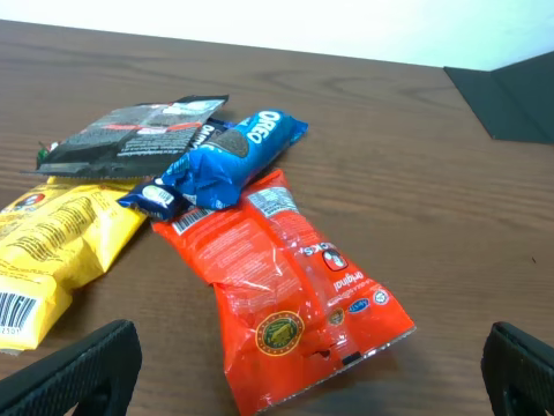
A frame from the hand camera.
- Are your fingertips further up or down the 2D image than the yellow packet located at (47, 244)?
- down
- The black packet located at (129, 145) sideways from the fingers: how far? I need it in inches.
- left: 5.5 in
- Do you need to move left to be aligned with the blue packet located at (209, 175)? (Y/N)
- Y
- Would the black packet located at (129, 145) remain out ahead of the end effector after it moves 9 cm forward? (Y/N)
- Y
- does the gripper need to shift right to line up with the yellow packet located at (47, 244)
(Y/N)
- N
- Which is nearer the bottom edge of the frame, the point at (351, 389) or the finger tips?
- the point at (351, 389)
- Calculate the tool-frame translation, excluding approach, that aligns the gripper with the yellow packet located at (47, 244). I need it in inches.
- left: 6.0 in, down: 1.7 in
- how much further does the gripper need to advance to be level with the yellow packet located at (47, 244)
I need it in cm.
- 11.5 cm
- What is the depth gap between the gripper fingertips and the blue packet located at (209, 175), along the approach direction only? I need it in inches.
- 6.5 in
